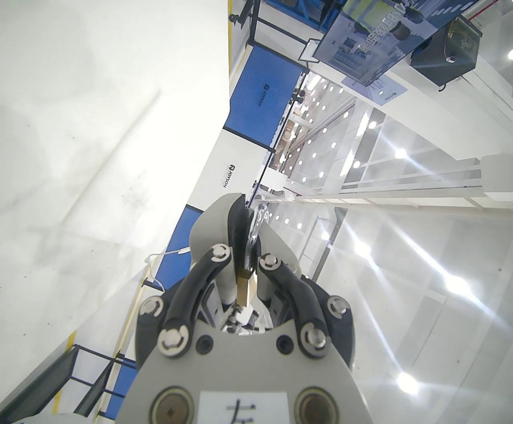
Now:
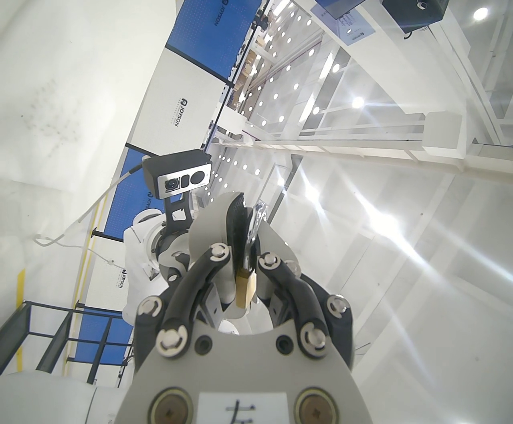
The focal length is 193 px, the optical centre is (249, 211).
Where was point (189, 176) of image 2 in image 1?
hidden
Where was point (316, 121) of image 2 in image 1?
[358, 174]
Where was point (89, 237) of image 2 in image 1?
[140, 286]
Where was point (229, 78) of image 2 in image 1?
[271, 145]
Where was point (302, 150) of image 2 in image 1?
[346, 203]
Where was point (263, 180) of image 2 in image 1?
[306, 233]
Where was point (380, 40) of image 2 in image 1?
[413, 96]
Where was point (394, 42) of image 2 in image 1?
[429, 96]
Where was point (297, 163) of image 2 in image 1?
[342, 216]
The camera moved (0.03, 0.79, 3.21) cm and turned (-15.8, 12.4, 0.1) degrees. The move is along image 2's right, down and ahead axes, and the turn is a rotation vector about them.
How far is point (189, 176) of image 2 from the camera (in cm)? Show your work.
Same point in image 1: hidden, so can't triangulate
Depth ~ 20.3 cm
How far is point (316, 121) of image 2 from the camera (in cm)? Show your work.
Same point in image 1: (358, 174)
Lens distortion: small
Corrected for the turn = (358, 174) rotated by (15.8, -12.4, -0.1) degrees = (315, 121)
Parallax in x = 315 - 316 = -1 px, too small to triangulate
Depth ~ 498.9 cm
